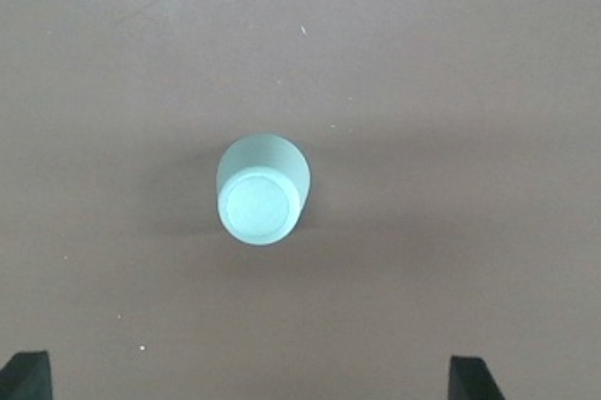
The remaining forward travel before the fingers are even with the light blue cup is 0.299 metres.
